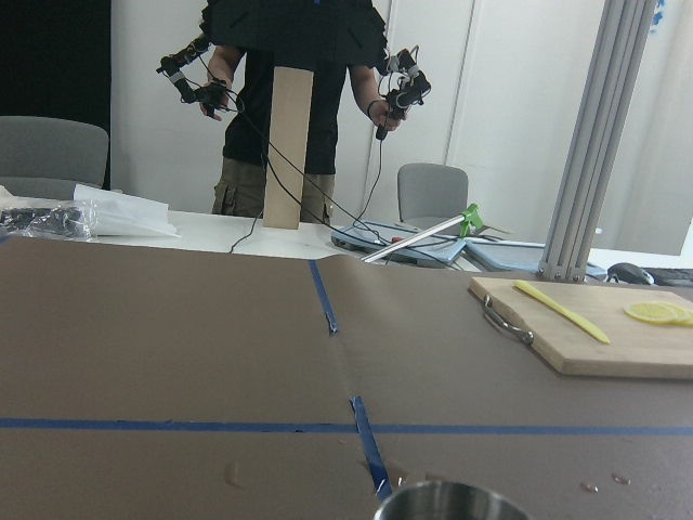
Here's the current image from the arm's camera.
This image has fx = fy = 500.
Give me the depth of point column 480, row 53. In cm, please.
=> I'd estimate 261.4 centimeters.
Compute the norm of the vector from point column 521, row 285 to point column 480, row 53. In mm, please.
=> Estimated: 2295 millimeters.
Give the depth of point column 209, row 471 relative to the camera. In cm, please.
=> That's 30.1 centimeters.
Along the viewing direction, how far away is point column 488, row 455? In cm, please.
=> Around 35.0 centimeters.
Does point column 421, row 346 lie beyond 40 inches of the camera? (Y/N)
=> N
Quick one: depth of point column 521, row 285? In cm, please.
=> Roughly 66.2 centimeters from the viewpoint.
